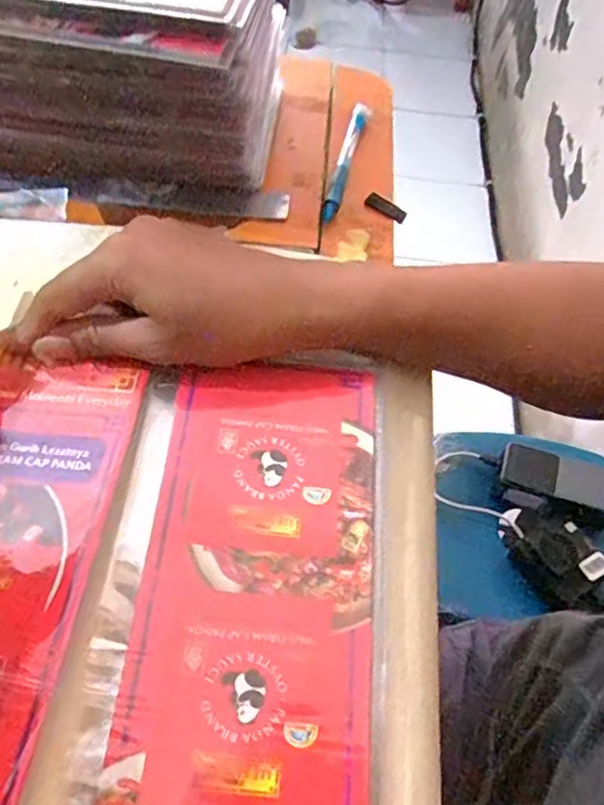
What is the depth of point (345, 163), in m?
0.457
